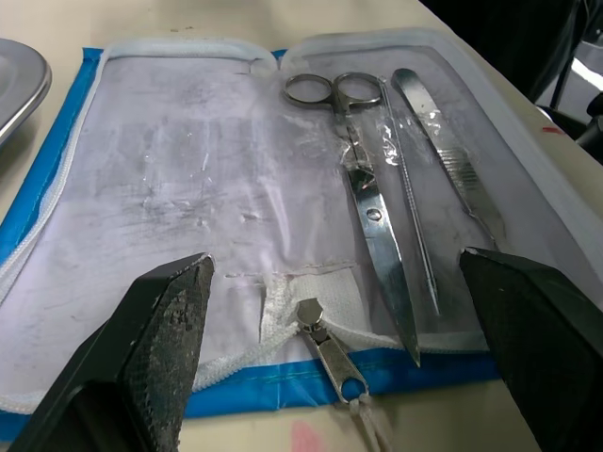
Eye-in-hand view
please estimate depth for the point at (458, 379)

84 mm.

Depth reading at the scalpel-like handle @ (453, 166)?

129 mm.

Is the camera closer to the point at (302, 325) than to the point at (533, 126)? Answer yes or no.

Yes.

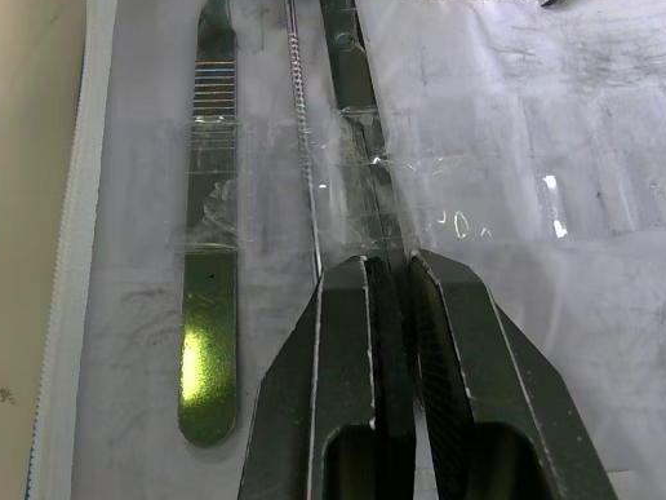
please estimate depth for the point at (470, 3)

123 mm.

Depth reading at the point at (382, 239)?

105 mm.

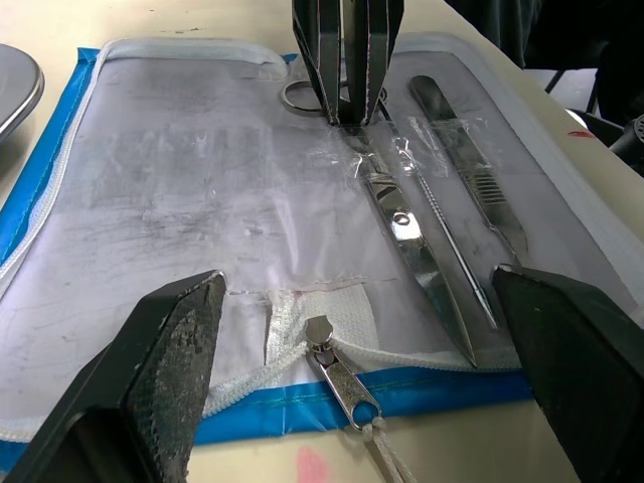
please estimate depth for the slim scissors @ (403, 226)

115 mm.

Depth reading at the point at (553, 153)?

139 mm.

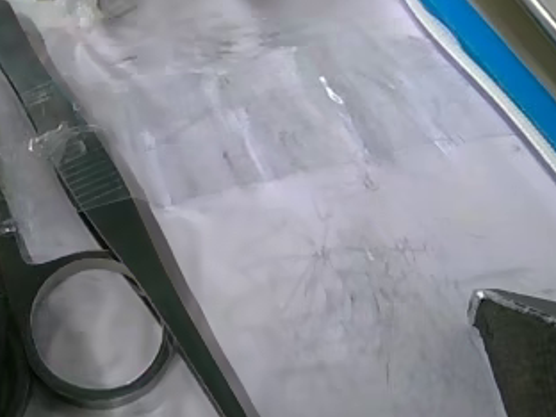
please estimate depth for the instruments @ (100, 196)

117 mm.

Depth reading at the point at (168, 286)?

107 mm.

